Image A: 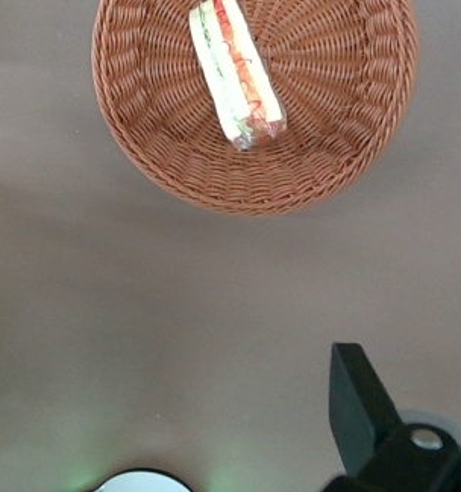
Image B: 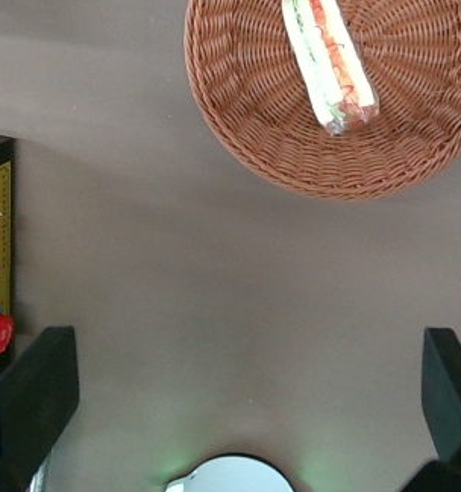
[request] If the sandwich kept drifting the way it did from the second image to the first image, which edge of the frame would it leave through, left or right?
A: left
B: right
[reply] A: left
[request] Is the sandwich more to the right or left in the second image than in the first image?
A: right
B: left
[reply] A: right
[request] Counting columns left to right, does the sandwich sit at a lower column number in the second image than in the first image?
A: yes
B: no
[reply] B: no
